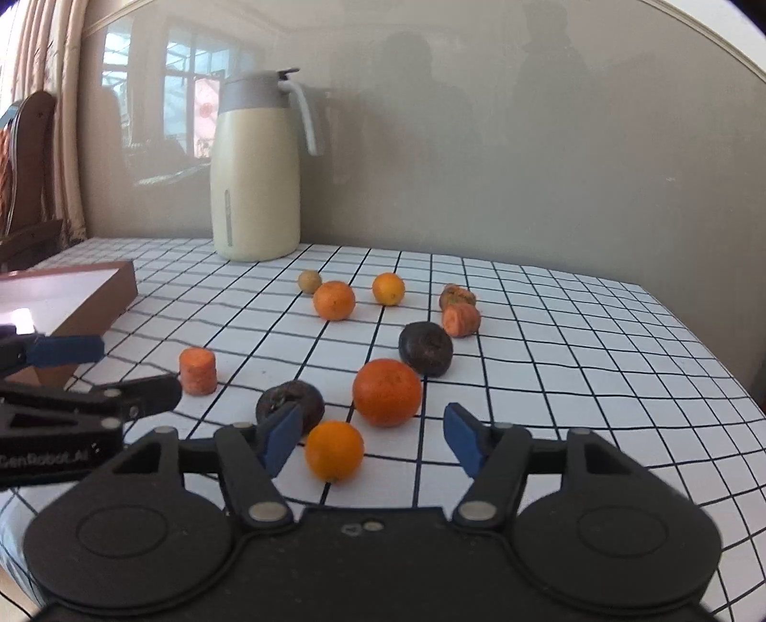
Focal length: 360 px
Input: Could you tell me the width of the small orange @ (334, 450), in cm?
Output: Roughly 3.1cm.
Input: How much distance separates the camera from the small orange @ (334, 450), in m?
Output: Roughly 0.168m.
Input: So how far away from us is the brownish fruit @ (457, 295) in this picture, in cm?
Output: Roughly 33.4cm.
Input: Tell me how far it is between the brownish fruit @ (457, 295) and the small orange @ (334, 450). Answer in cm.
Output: Roughly 21.3cm.
